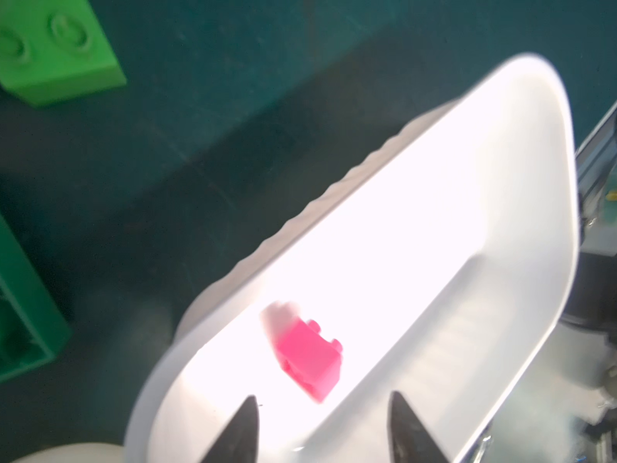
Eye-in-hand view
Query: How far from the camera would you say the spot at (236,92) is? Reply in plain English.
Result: Relative to the camera, the spot at (236,92) sits at a depth of 0.126 m.
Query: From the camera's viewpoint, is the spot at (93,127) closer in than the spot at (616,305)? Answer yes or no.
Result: Yes
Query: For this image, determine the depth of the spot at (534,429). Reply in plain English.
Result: The depth of the spot at (534,429) is 0.350 m.
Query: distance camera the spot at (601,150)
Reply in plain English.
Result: In this image, the depth of the spot at (601,150) is roughly 0.296 m.
